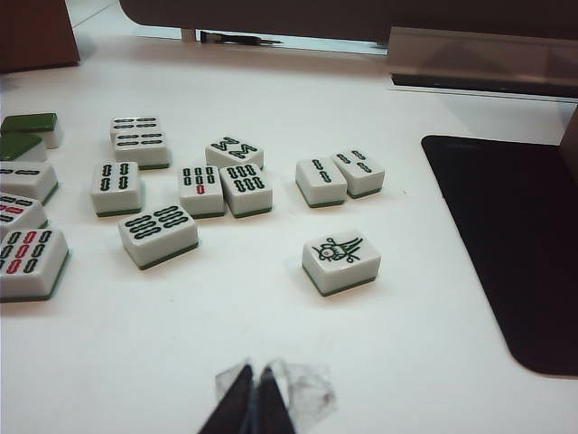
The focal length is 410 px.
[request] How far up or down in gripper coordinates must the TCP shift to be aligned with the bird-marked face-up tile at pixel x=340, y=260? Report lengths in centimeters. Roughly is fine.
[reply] 7 cm down.
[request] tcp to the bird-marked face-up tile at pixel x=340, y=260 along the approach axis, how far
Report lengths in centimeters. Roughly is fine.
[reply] 15 cm.
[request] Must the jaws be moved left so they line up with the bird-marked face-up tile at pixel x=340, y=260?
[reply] Nope.
